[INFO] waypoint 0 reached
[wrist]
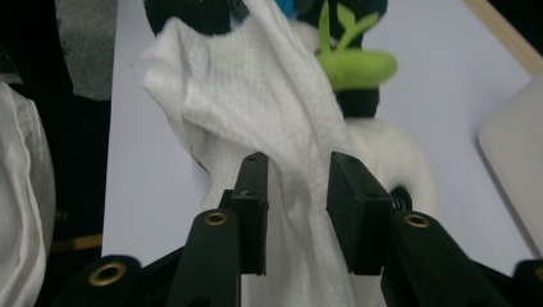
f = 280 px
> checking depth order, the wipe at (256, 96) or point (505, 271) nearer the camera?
The wipe at (256, 96)
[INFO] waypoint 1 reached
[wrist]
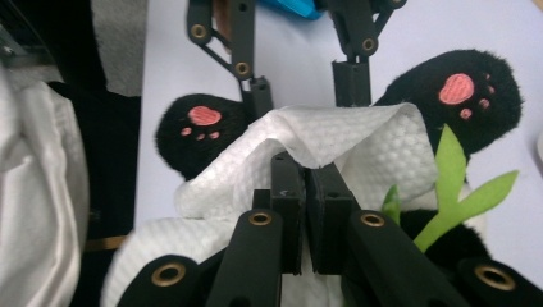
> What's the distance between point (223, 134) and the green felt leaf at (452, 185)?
8.3 cm
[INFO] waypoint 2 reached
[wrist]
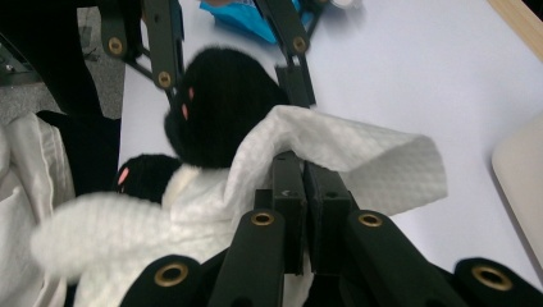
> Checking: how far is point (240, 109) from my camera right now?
11.6 cm
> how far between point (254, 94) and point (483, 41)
39.9 cm
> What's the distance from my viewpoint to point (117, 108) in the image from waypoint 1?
35.3 cm
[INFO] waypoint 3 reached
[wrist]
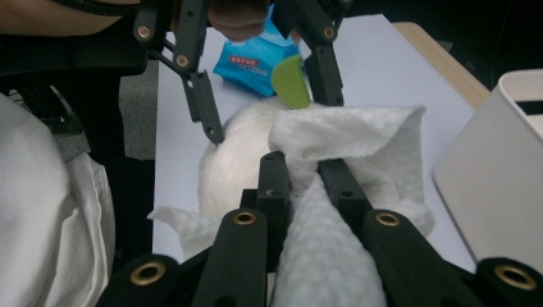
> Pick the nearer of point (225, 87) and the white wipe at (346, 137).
The white wipe at (346, 137)
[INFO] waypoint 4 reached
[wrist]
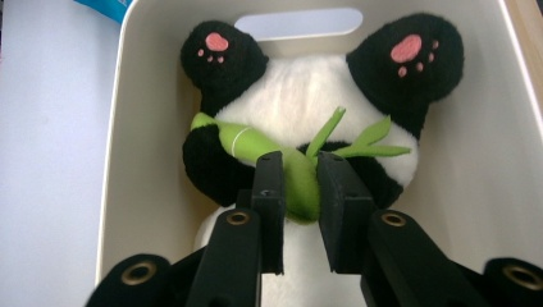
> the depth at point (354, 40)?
18.7 cm
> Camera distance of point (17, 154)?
28.8 cm
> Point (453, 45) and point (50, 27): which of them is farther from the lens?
Point (50, 27)
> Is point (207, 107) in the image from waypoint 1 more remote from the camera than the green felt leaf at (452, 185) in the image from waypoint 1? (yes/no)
Yes
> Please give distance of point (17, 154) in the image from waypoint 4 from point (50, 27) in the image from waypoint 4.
14.9 cm
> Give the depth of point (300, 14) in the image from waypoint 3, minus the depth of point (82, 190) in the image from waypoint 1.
-12.6 cm
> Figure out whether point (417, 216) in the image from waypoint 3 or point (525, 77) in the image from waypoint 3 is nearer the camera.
Point (417, 216) in the image from waypoint 3
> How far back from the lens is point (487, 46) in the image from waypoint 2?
36.1 cm
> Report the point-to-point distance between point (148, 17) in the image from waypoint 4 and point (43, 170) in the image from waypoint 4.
23.5 cm
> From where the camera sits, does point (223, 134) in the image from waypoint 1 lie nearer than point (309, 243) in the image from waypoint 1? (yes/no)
No
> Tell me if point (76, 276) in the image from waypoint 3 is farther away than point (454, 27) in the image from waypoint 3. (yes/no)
No
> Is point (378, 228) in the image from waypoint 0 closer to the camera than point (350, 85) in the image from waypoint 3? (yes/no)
Yes
